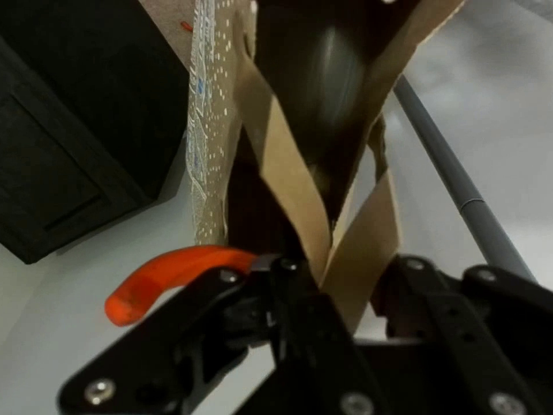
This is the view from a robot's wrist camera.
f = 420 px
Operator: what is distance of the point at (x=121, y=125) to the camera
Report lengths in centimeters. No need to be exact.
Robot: 107 cm
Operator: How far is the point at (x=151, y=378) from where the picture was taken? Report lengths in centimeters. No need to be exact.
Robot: 8 cm
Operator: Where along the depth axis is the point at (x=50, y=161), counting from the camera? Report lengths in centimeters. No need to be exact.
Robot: 103 cm
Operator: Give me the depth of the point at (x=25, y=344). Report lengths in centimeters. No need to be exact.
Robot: 115 cm
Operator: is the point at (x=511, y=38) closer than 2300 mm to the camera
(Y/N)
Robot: Y
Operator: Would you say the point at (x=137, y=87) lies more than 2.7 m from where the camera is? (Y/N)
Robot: N
